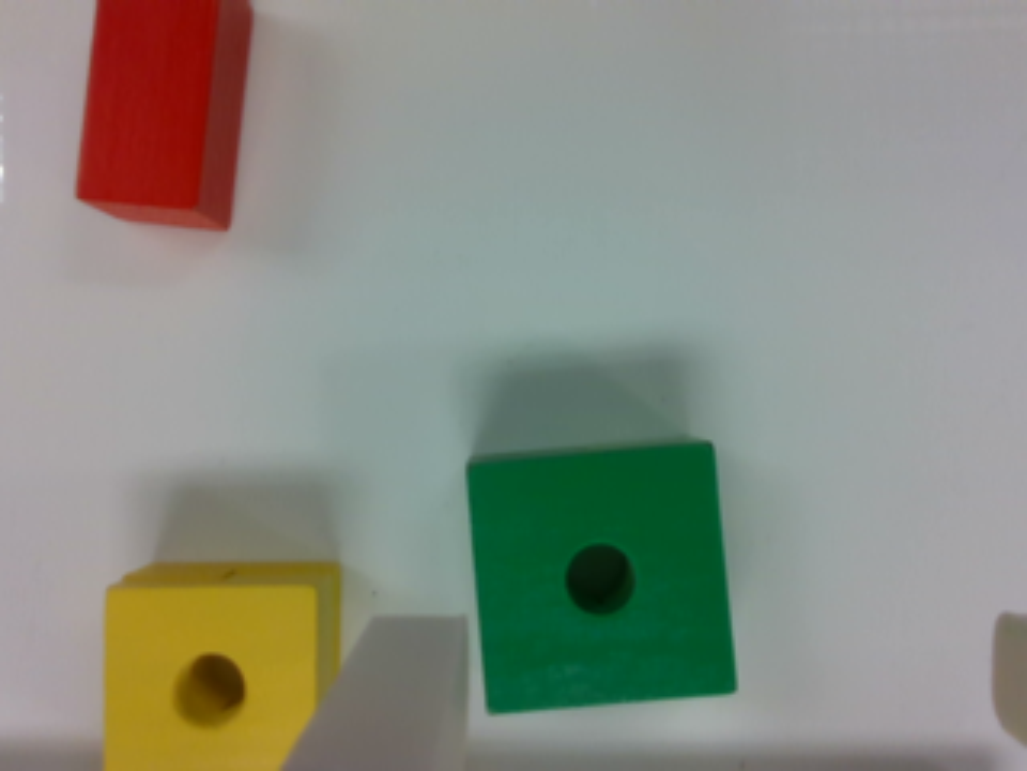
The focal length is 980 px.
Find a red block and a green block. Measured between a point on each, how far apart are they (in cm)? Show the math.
Red block: at (162, 126), depth ≈ 22.5 cm
Green block: at (604, 608), depth ≈ 22.6 cm
Offset in the image plane ≈ 14.9 cm
Depth offset = 22.6 − 22.5 = 0.1 cm
Straight-line distance = √(offset in the image plane² + depth offset²) = √(14.9² + 0.1²) = 14.9 cm
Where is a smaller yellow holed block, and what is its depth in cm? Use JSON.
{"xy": [223, 650], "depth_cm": 22.0}
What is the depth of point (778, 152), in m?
0.251
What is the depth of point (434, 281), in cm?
25.0
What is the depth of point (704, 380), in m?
0.250
